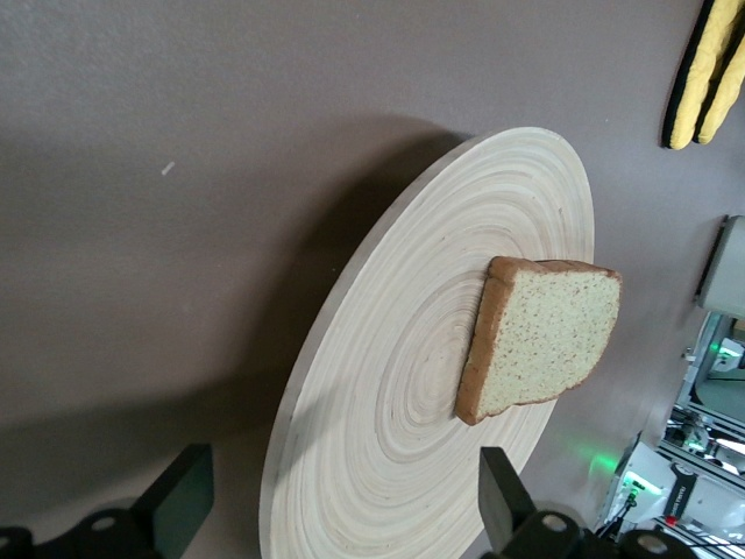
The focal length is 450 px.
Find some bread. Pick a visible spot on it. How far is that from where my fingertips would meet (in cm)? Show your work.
Where the fingertips would meet: at (347, 455), depth ≈ 16.4 cm
Bread: at (547, 313), depth ≈ 30.7 cm
Ahead = object depth − fingertip depth = 30.7 − 16.4 = 14.3 cm
Right of the fingertips ≈ 12.7 cm
Down from the fingertips ≈ -4.2 cm
Total distance = √(ahead² + right² + down²) = √(14.3² + 12.7² + (-4.2)²) = 19.6 cm
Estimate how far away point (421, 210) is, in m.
0.18
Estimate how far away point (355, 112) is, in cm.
19.1
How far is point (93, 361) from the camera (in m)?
0.15
